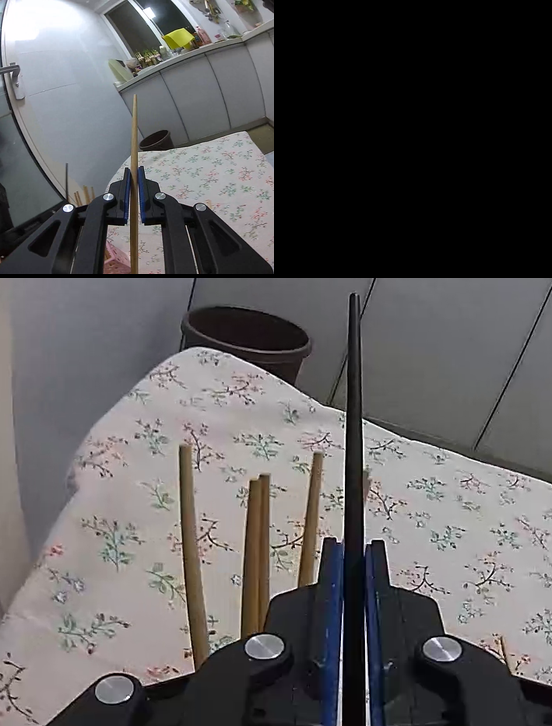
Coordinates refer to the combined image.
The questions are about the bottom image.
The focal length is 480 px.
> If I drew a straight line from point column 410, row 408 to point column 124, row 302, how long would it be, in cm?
I'd say 73.6 centimeters.
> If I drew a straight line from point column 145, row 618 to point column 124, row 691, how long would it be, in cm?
I'd say 27.4 centimeters.
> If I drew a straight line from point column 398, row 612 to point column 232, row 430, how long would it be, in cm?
I'd say 44.8 centimeters.
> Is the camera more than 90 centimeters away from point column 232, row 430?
Nope
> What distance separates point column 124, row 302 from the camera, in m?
Point column 124, row 302 sits about 0.705 meters away.
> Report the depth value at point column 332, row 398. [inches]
Looks like 45.5 inches.
